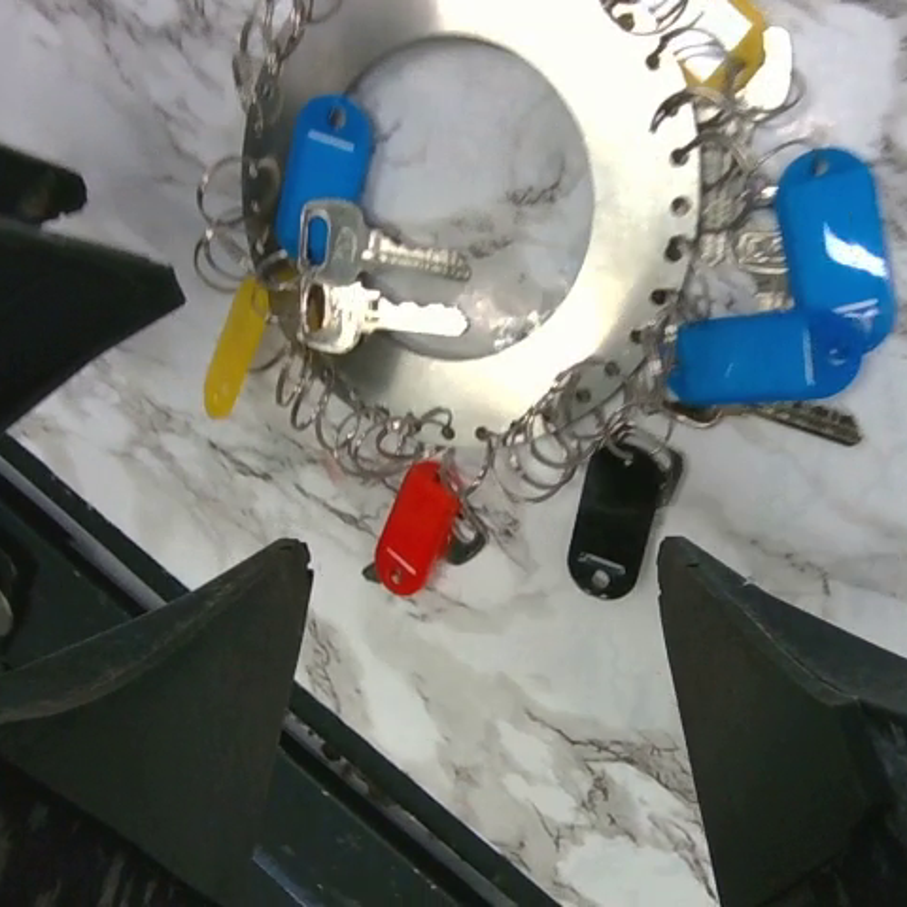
If this camera image were flipped horizontally once, which side of the yellow tag at (242, 335) would the red tag at (418, 530) be on: right or left?

Left

Starting at the red tag at (418, 530) in the picture, which direction, left or right, leads horizontally to the blue key at (834, 237)?

Right

Scanning this photo from top to bottom, which do you reach first, the black tag at (624, 480) or the yellow tag at (242, 335)?

The yellow tag

Does nudging the yellow tag at (242, 335) toward the left edge of the picture mean closing in on the blue key at (834, 237) sideways?

No

Is the black tag at (624, 480) farther from the right or left edge of the photo?

Left

